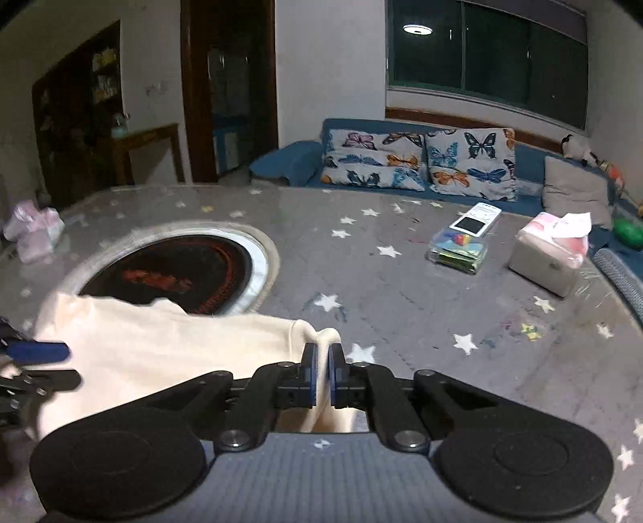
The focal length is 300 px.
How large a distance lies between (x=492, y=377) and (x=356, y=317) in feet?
0.400

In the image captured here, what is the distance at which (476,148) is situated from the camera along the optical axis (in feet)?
5.098

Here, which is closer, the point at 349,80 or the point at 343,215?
the point at 343,215

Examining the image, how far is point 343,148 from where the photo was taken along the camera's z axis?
68.33 inches

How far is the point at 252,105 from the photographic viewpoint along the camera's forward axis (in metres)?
3.390

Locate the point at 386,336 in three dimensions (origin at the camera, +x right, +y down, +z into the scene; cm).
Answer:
(5.2, 4.6, 22.9)

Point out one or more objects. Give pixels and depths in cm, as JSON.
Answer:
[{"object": "white remote", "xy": [476, 219], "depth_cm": 38.6}, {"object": "blue sofa", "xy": [289, 165], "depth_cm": 137.6}, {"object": "tissue box", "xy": [549, 254], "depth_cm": 26.1}]

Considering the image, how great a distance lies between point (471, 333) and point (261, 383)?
0.202 metres

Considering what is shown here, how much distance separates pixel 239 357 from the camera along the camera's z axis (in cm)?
17.5

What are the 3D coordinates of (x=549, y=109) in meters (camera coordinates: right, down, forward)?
(2.183, -1.606, 1.860)

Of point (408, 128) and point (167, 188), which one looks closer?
point (167, 188)

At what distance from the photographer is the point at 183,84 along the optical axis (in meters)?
1.956

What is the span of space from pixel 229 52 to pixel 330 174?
3.033 metres

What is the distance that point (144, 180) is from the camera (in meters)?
2.495

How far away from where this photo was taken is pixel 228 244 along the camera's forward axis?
369 millimetres

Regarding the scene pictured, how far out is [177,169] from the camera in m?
2.399

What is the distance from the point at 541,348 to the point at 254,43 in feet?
13.675

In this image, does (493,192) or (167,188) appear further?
(493,192)
